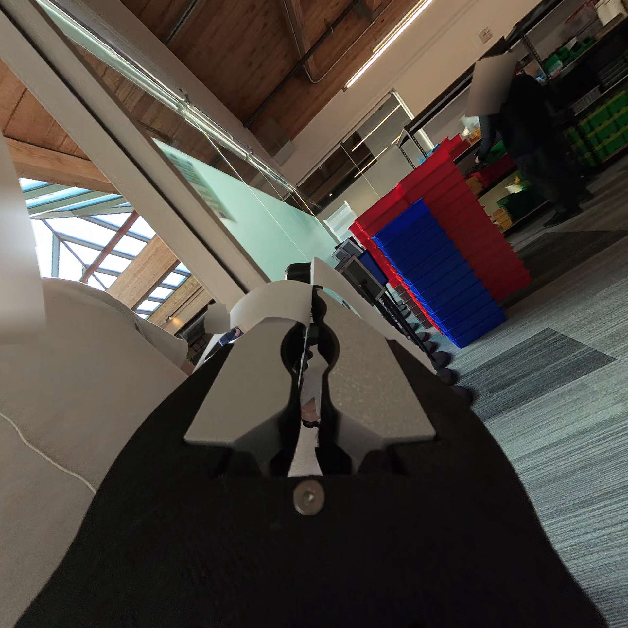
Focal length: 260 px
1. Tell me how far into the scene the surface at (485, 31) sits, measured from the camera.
326.4 centimeters.
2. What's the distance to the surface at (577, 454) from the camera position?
103.8 centimeters.
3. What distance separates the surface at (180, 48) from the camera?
238.1 centimeters.
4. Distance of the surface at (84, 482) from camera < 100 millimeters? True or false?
False.
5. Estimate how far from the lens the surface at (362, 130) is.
384.3 centimeters.
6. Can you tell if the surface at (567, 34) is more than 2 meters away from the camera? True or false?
True.
